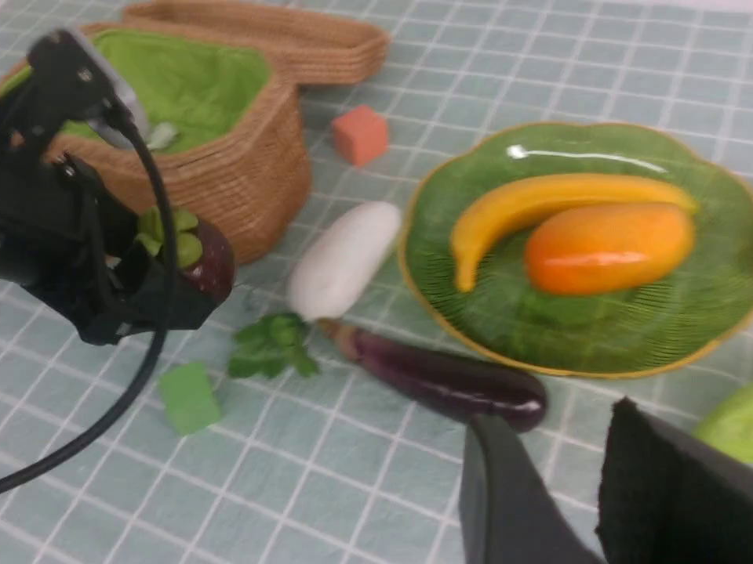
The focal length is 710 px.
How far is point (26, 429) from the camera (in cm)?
55.3
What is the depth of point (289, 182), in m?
0.612
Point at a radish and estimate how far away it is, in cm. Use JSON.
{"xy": [342, 258], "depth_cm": 53.9}
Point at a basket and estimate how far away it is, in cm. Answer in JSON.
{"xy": [249, 164], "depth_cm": 54.5}
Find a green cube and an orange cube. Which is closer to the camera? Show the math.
Green cube: at (189, 395), depth ≈ 50.6 cm
Orange cube: at (361, 134), depth ≈ 65.0 cm
Depths: 50.6 < 65.0
Closer: green cube
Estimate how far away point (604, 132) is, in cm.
58.2
